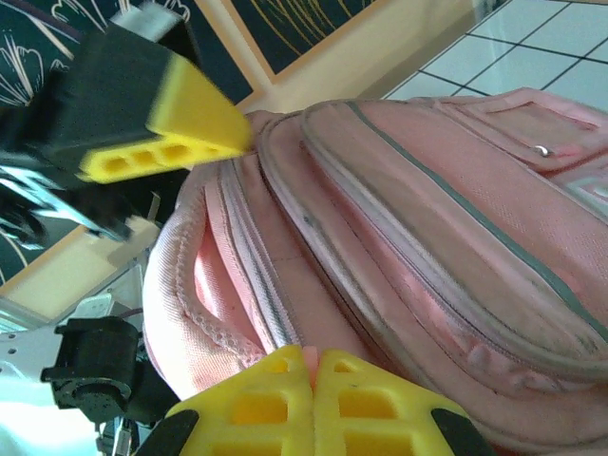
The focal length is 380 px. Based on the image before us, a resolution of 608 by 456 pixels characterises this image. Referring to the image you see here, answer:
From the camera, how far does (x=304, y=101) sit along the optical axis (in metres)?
0.65

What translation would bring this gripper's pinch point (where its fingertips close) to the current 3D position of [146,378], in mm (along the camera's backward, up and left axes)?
(-314, -126, 174)

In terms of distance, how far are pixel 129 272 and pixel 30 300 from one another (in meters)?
0.18

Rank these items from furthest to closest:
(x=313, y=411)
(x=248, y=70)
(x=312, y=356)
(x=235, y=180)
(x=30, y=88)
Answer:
(x=248, y=70) > (x=30, y=88) > (x=235, y=180) > (x=312, y=356) > (x=313, y=411)

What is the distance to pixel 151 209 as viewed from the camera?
239 mm

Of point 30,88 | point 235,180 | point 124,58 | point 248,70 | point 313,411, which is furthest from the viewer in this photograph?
point 248,70

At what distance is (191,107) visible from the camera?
0.14m

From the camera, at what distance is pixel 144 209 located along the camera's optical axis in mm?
234

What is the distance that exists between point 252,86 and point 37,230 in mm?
472

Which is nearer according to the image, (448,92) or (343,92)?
(448,92)

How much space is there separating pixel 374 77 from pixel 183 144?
61.1 centimetres

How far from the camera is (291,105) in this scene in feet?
2.12

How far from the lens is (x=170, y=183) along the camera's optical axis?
0.799ft

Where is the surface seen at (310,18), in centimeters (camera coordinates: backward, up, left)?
(-58.2, 33.4, -1.0)

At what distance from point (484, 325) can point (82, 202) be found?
190 millimetres

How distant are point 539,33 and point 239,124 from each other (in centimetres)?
58.0

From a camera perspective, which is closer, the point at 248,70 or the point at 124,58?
the point at 124,58

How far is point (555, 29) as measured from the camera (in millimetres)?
524

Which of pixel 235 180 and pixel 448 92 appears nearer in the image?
pixel 235 180

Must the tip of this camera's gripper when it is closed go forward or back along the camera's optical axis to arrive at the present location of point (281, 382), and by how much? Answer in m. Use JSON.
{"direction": "back", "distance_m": 0.020}

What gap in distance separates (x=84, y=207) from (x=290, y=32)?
510 mm

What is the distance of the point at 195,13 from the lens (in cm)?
52.2

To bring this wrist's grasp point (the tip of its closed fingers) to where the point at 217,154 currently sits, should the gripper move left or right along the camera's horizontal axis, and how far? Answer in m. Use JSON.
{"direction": "left", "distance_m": 0.037}

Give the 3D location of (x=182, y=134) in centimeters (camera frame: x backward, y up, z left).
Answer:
(-13.7, 3.6, 4.4)

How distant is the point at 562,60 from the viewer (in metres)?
0.48

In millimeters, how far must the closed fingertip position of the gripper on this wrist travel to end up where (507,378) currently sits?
103

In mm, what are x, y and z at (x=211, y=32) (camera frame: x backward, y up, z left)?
(-543, 290, 134)
